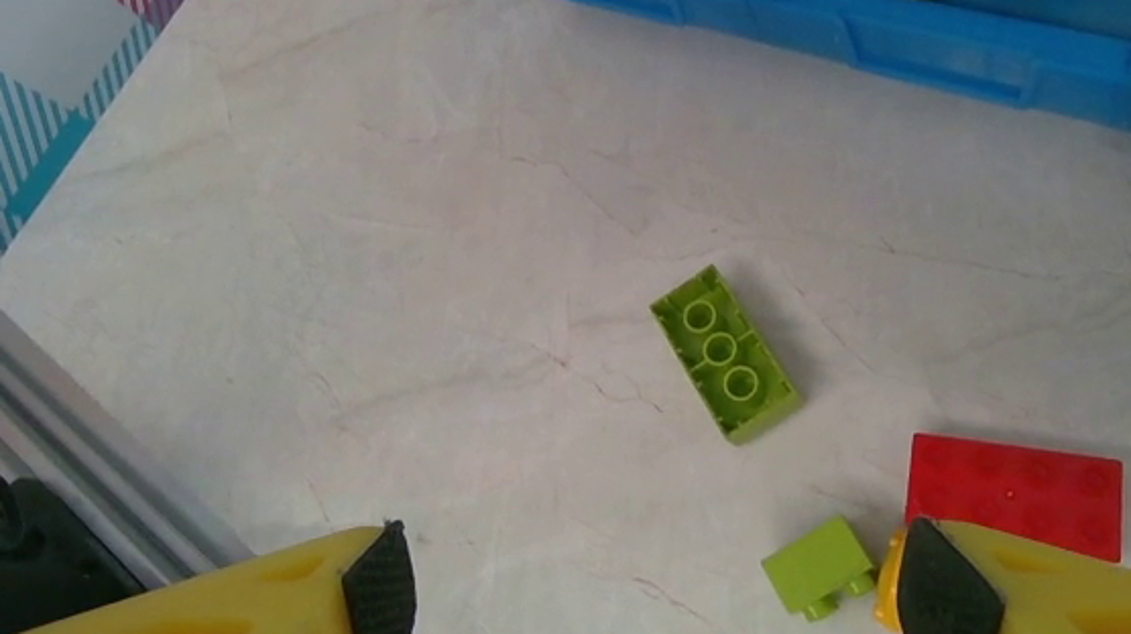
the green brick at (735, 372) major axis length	6.5 centimeters
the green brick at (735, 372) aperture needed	3.0 centimeters
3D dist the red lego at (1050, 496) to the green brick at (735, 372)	11.3 centimeters
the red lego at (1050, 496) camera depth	25.4 centimeters
